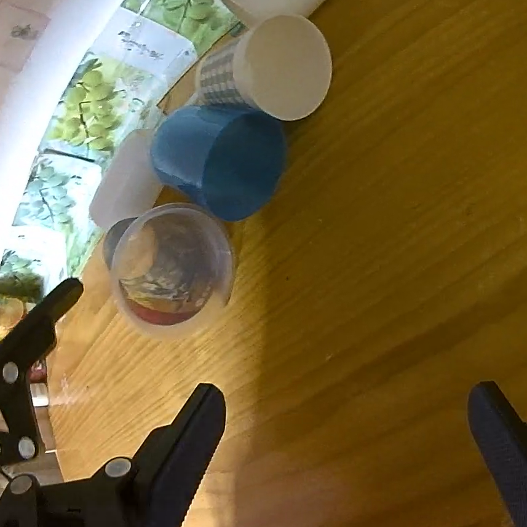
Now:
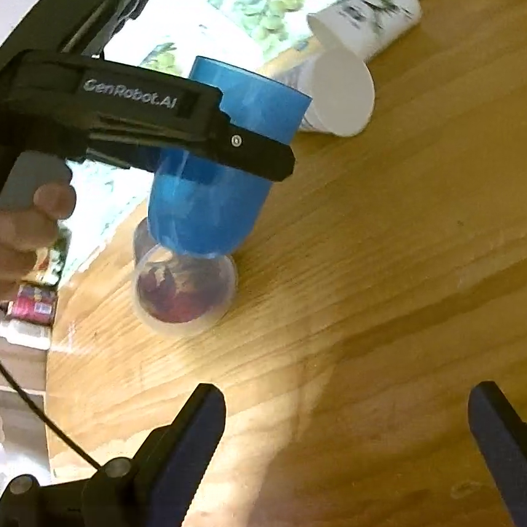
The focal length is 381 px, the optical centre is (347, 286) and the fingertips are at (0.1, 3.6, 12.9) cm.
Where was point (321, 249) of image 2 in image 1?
[306, 265]
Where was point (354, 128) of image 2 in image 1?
[308, 109]
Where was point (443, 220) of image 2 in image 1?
[445, 212]
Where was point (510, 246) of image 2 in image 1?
out of view
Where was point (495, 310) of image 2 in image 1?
[526, 316]
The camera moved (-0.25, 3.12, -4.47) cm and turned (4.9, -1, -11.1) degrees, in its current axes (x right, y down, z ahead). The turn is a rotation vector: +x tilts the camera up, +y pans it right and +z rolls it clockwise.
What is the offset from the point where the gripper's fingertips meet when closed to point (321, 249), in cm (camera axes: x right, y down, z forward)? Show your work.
In image 1: (306, 265)
Lens distortion: small
Without the rotation = (306, 265) rotated by (-4.9, 1, 11.1) degrees = (314, 291)
Shift in y = 291 - 249 = 42 px
Pixels from centre = 291 - 286 = 5 px
Depth = (focal length × move down - pixels from centre × move ahead) / shift = (381 × 3.12 - 5 × (-4.47)) / 42 = (1188.72 - (-22.35)) / 42 = 1211.07 / 42 = 28.8 cm
Right of the camera = (x - centre x) × depth / focal length = (321 - 347) × 28.8 / 381 = -2.0 cm
Down from the camera = (y - centre y) × depth / focal length = (249 - 286) × 28.8 / 381 = -2.8 cm
From the fingertips = (right, down, depth) - fingertips = (-2.0, -2.8, 28.8) - (0.1, 3.6, 12.9) = (-2.1, -6.4, 15.9) cm
Is that point where the fingertips would close? no
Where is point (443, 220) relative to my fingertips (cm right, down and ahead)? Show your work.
In image 1: (445, 212)
Lens distortion: small
Without the rotation = (445, 212) rotated by (-4.9, 1, 11.1) degrees = (460, 266)
Shift in y = 266 - 220 = 46 px
Pixels from centre = 266 - 286 = -20 px
Depth = (focal length × move down - pixels from centre × move ahead) / shift = (381 × 3.12 - (-20) × (-4.47)) / 46 = (1188.72 - 89.4) / 46 = 1099.32 / 46 = 23.9 cm
Right of the camera ≈ 6.2 cm
Down from the camera ≈ -4.3 cm
From the fingertips = (right, down, depth) - fingertips = (6.2, -4.3, 23.9) - (0.1, 3.6, 12.9) = (6.1, -7.9, 11.0) cm
Is that point where the fingertips would close? no
